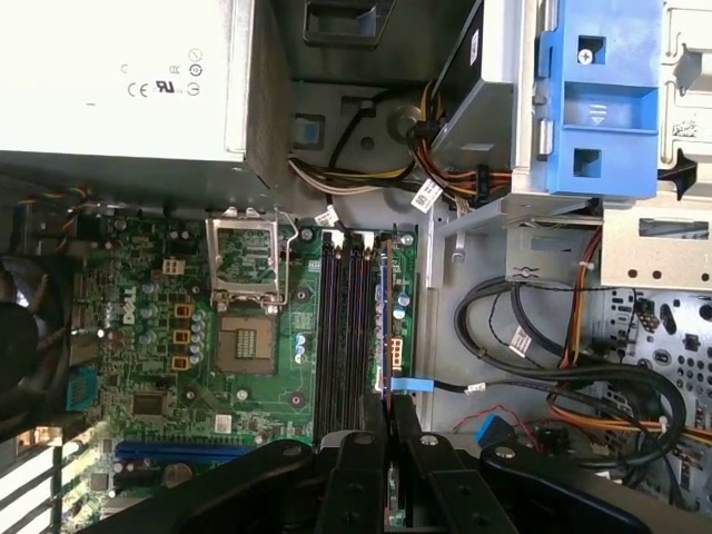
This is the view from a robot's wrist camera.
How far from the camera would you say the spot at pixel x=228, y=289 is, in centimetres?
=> 30.5
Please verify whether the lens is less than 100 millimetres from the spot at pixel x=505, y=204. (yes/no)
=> no
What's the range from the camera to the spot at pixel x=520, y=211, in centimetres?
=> 19.7
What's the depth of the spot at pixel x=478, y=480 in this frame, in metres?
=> 0.092
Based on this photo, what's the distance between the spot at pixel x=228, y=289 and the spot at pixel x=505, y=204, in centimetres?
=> 19.8
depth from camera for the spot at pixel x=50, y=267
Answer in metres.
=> 0.240
